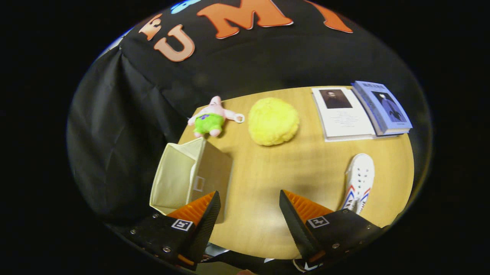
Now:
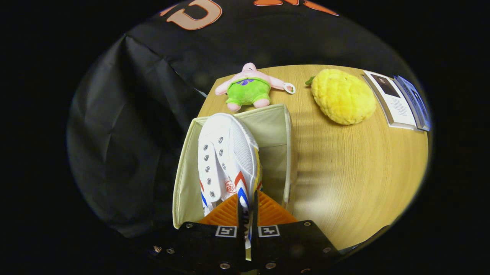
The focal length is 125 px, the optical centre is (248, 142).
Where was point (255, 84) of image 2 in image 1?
[209, 118]
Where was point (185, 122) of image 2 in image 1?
hidden
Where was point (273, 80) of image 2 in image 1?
[227, 112]
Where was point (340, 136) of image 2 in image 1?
[267, 155]
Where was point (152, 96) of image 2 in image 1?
[146, 119]
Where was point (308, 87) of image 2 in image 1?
hidden
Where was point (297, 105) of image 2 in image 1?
[242, 131]
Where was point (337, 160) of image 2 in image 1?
[264, 175]
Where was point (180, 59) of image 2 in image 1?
[169, 89]
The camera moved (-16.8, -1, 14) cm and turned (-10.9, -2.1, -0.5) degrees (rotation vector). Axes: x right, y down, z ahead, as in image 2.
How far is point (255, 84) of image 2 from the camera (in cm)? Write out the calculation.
Match in image 1: (209, 118)
Lens distortion: too large to triangulate
Depth by eye ≈ 36.7 cm
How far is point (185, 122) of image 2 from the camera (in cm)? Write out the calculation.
Match in image 1: hidden, so can't triangulate
Depth by eye ≈ 88.3 cm
